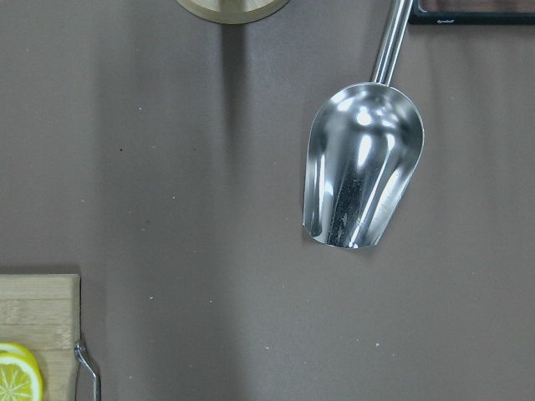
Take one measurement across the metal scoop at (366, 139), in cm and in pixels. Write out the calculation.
True size ≈ 22.3 cm
Endpoints: (348, 247), (386, 21)
Apparent size = √((386 - 348)² + (247 - 21)²) = 229 px
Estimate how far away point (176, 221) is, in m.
0.369
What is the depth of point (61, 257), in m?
0.365
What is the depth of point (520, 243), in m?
0.372
